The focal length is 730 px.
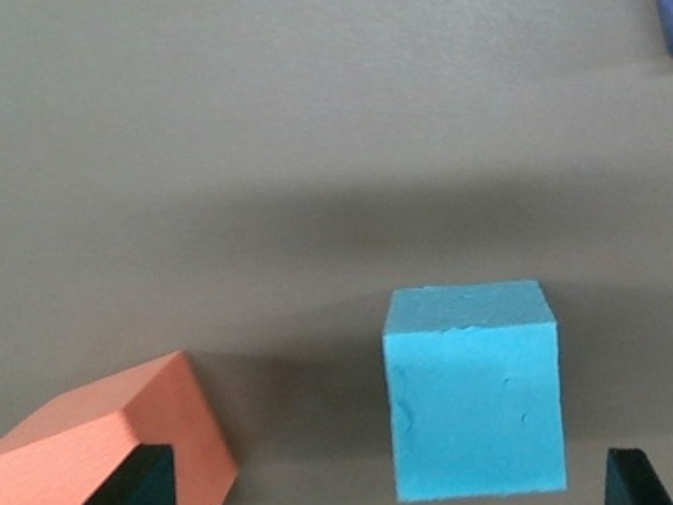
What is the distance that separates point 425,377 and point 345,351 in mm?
68

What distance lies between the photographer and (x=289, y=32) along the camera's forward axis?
0.284 metres

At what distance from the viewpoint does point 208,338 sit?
0.316m

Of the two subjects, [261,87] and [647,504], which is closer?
[647,504]

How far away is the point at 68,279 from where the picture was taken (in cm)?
31.7

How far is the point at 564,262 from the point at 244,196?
0.132 m

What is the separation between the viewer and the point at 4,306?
1.061ft

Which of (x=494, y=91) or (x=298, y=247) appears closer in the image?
(x=494, y=91)

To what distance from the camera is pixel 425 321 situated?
0.836 feet

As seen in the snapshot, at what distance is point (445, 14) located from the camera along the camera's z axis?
27.4 cm

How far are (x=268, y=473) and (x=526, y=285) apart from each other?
13.7 centimetres

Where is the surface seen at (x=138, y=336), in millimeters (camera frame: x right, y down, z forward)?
(-80, 34, 319)

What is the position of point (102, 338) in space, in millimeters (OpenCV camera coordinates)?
(-95, 35, 321)

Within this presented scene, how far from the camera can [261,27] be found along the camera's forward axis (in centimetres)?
28.5

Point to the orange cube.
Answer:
(100,470)

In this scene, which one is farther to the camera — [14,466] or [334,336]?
[334,336]

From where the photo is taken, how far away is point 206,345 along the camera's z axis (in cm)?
31.7

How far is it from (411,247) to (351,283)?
0.095ft
